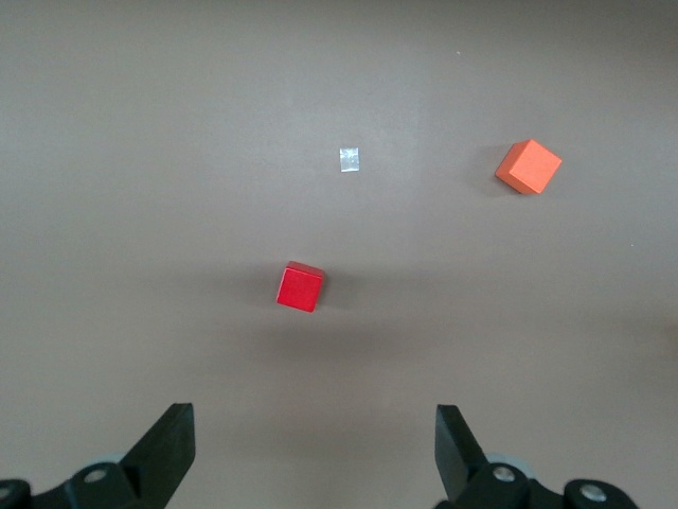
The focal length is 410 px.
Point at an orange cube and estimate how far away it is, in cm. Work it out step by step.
Pixel: (528, 167)
Opposite edges: (507, 153), (549, 180)
Apparent span = √((549 - 507)² + (180 - 153)²) = 50 px
Real span ≈ 6.3 cm
Distance from the camera = focal length · real span / apparent span = 410 · 6.3 / 50 = 51.7 cm
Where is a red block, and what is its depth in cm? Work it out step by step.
Pixel: (302, 280)
Opposite edges: (282, 281), (318, 291)
Apparent span = √((318 - 282)² + (291 - 281)²) = 37 px
Real span ≈ 4.8 cm
Distance from the camera = focal length · real span / apparent span = 410 · 4.8 / 37 = 53.2 cm
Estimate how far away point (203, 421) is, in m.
0.60
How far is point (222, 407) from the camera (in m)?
0.60
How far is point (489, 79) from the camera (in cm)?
53.5
